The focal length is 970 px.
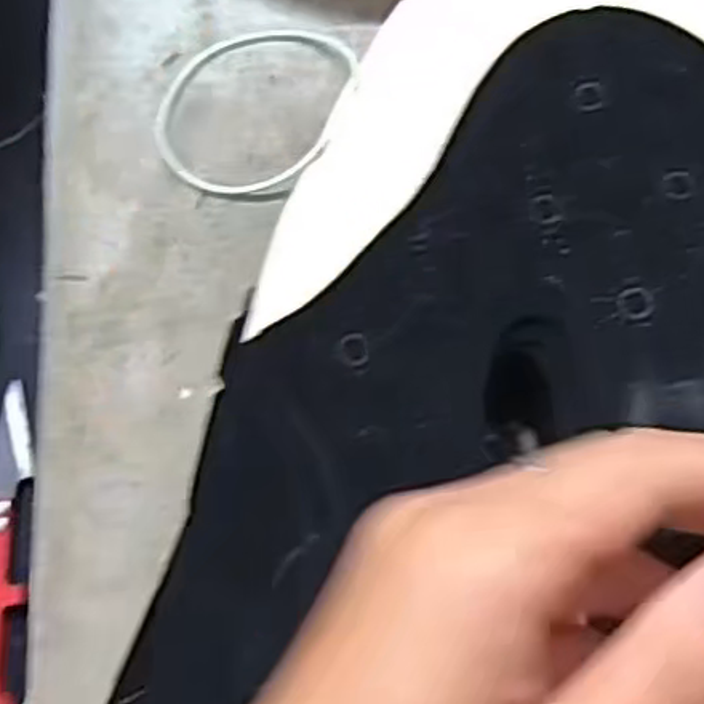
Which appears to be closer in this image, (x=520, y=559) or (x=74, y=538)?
(x=520, y=559)

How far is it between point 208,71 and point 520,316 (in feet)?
0.479

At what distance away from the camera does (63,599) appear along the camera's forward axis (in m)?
0.293

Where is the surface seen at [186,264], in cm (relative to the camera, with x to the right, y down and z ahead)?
(-5.0, -2.8, 30.8)

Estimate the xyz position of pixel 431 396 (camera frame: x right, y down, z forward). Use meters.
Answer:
(0.020, 0.010, 0.246)

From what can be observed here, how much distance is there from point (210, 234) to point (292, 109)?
49 millimetres

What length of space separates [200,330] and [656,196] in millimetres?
143

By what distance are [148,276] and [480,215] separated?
11.1cm

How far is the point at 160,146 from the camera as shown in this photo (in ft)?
1.041

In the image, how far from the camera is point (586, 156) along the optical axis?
0.837 feet

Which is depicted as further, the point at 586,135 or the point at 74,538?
the point at 74,538

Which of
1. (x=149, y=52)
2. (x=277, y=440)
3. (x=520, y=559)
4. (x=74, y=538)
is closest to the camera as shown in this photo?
(x=520, y=559)

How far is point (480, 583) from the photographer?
16.1 centimetres

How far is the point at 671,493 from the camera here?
17.3 centimetres

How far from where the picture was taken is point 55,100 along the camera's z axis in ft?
1.071

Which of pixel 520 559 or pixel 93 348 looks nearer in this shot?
pixel 520 559

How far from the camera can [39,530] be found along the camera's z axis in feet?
0.981

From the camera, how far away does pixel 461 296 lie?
25.0cm

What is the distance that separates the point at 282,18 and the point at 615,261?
0.152m

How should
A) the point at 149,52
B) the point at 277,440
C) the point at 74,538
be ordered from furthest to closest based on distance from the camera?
1. the point at 149,52
2. the point at 74,538
3. the point at 277,440

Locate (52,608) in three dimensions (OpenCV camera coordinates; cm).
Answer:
(-8.0, 6.8, 29.3)

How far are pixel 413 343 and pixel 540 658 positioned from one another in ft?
0.337

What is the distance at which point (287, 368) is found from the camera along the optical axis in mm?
257
